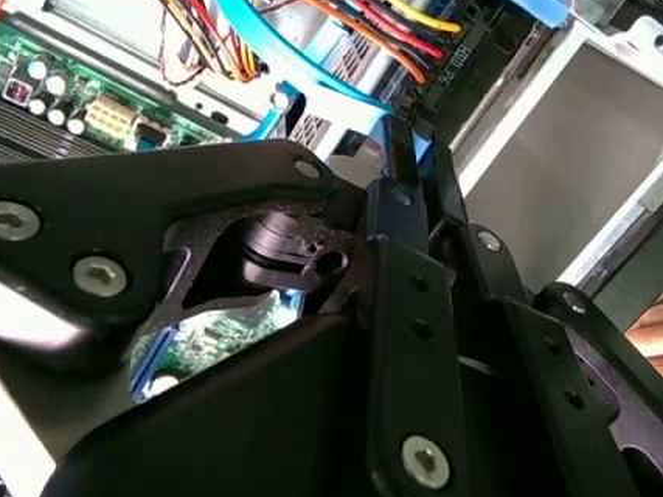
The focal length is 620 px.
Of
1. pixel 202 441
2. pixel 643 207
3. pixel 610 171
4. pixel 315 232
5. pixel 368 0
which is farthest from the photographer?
pixel 610 171

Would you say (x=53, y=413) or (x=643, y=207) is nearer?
(x=53, y=413)

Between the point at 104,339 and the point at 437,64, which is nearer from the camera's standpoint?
the point at 104,339

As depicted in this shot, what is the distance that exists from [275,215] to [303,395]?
0.132 feet

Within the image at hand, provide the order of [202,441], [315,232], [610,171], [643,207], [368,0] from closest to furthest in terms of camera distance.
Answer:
1. [202,441]
2. [315,232]
3. [368,0]
4. [643,207]
5. [610,171]

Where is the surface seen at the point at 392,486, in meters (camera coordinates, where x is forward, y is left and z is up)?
(0.063, -0.006, -0.024)

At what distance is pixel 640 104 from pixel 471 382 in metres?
0.156

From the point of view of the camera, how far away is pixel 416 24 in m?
0.147

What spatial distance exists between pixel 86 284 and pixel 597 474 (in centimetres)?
6.4

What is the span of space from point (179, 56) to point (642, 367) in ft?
0.799

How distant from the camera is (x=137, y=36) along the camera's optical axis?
288 mm

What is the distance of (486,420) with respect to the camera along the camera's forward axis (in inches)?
3.39

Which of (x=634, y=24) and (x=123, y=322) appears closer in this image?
(x=123, y=322)

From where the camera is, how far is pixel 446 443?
7.0cm

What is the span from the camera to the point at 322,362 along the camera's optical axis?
83 mm

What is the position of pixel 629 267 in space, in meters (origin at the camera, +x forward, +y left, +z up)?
(0.171, -0.085, -0.006)

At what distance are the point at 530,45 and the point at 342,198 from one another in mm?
76

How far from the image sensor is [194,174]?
0.096 metres

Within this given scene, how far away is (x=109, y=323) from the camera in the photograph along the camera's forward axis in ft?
0.227

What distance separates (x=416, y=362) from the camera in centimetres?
7.9

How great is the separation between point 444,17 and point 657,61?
0.059m

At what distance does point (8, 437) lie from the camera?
0.237 ft

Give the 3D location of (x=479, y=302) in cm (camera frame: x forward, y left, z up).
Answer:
(10.8, -2.6, -0.9)
